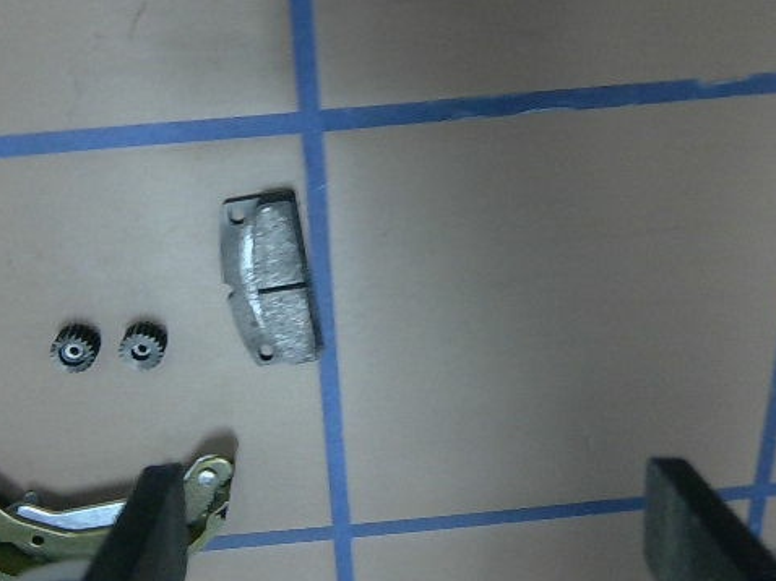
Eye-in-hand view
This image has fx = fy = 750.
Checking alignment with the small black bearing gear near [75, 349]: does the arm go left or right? left
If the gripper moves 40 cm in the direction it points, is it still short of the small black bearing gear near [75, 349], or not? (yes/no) no
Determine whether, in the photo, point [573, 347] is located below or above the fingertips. above
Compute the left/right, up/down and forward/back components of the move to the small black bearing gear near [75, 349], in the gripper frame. left: 15.1 cm, down: 3.7 cm, forward: 20.9 cm
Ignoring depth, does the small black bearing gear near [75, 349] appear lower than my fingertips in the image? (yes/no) no
